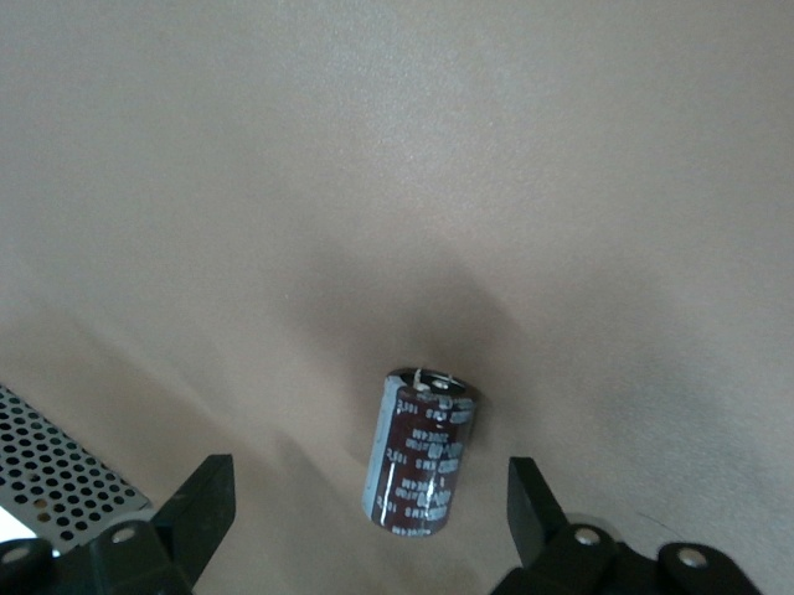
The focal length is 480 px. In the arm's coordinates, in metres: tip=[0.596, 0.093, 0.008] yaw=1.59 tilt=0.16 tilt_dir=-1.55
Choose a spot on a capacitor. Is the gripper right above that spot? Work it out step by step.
Capacitor: at (426, 418)
Where the gripper would land: (370, 484)
Gap right in the picture: about 0.021 m
Gap up in the picture: about 0.029 m
Picture right, in the arm's axes = (cos(yaw), sin(yaw)) = (cos(1.59), sin(1.59)) = (-0.019, 1.000)
Picture up, in the arm's axes = (-sin(yaw), cos(yaw)) = (-1.000, -0.019)
Move = gap right * picture right + gap up * picture up = 0.021 * (-0.019, 1.000) + 0.029 * (-1.000, -0.019) = (-0.029, 0.020) m
Target = tip + move = (0.596, 0.093) + (-0.029, 0.020) = (0.567, 0.113) m
Distance to move = sqrt((-0.029)^2 + 0.020^2) = 0.035 m
Lined up (within 0.02 m)? 0.035 >= 0.02, so no
